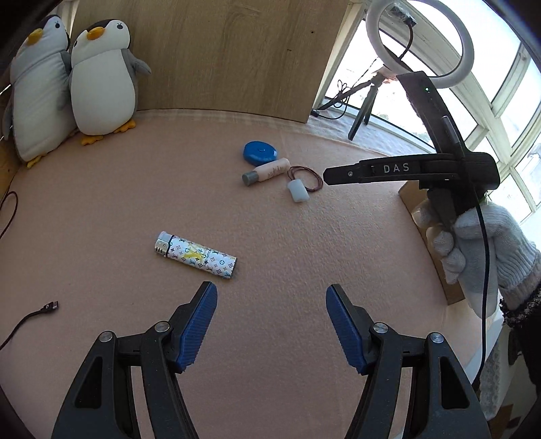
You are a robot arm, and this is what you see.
<question>I'd like to know the width of the patterned lighter at 186,252. Answer in millimetres.</question>
<answer>22</answer>
<question>Pick the nearer of the blue round lid at 258,153 and the patterned lighter at 186,252.</question>
<answer>patterned lighter</answer>
<question>What's the range from the camera to the cardboard box at 412,196? Answer in millimetres.</question>
<answer>332</answer>
<question>Measure the cardboard box at 412,196 to the patterned lighter at 186,252, straight line. Answer in millimetres.</question>
<answer>391</answer>
